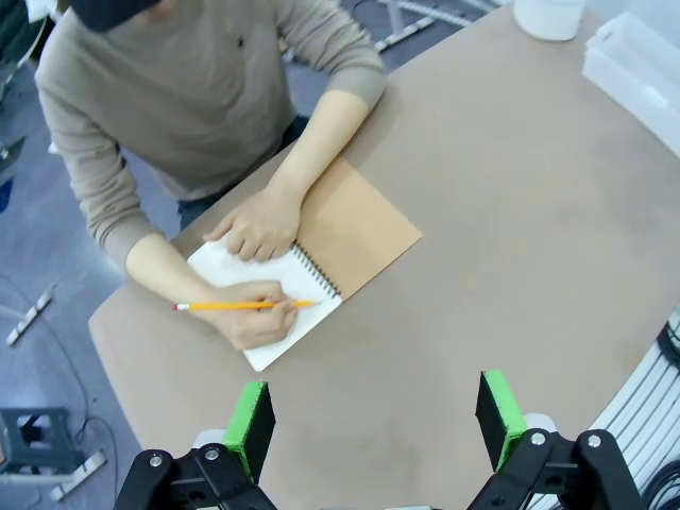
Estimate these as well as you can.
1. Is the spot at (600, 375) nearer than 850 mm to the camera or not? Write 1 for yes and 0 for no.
1
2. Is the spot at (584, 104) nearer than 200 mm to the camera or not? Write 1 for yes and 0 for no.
0
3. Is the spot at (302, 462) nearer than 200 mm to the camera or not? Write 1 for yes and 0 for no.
0
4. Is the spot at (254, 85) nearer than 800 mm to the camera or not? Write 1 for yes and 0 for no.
1
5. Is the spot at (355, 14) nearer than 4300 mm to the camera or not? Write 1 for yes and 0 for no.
1
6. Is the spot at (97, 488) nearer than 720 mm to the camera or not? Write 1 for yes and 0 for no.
0
